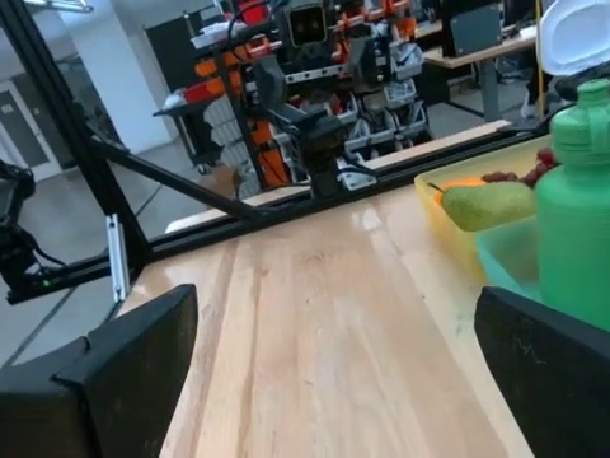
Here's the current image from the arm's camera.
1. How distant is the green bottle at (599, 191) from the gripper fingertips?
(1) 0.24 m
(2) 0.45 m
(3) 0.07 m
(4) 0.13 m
1
